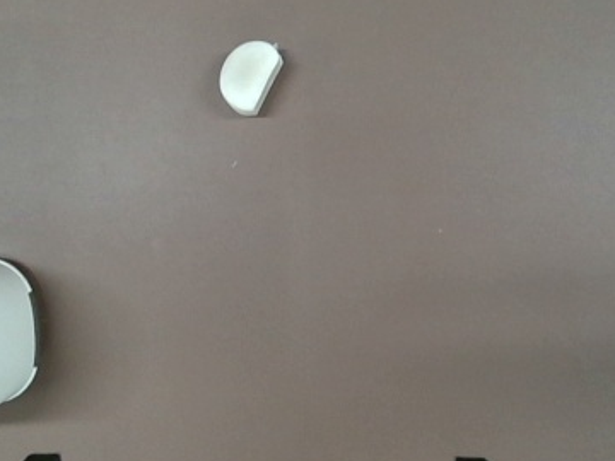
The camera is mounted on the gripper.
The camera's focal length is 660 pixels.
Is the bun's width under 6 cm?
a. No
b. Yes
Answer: b.
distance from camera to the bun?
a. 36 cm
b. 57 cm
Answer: b.
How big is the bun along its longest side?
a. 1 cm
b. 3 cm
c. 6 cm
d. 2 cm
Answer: c.
